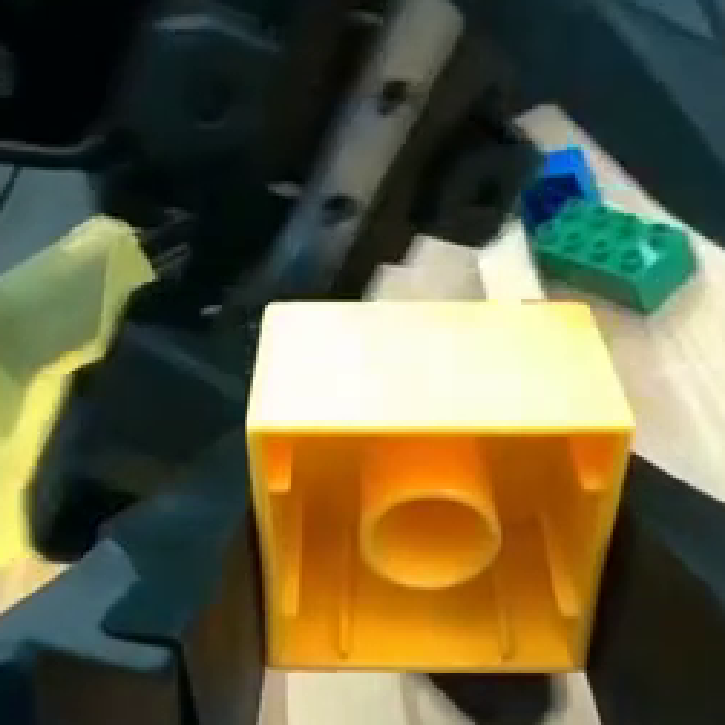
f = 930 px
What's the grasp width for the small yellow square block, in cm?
Around 3 centimeters, I'd say.
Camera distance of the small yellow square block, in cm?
Looks like 8 centimeters.
